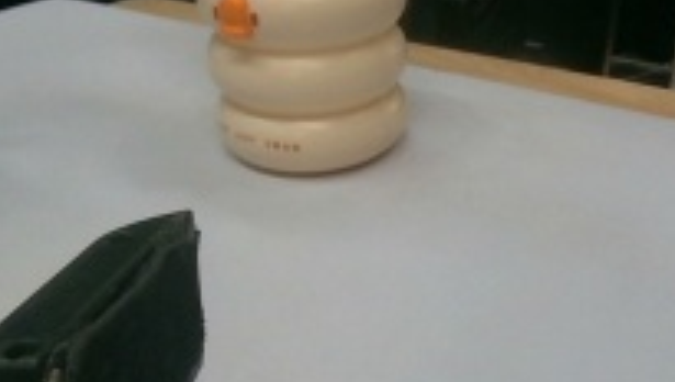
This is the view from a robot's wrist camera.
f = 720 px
Q1. What is the range offset of pixel (24, 281) behind pixel (301, 354), in cm? A rough figure will do.
A1. 5 cm.

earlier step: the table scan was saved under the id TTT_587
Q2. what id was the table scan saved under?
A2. TTT_587

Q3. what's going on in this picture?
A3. a cream-coloured object made of stacked rounded rings stands on a pale tabletop, with a dark gripper finger poking in at the lower left.

Q4. From the viewpoint of this shot, is pixel (232, 176) under 50 cm away? (yes/no)
A4. Yes.

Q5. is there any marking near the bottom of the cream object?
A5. yes, there's a line of small brownish print on its lowest ring.

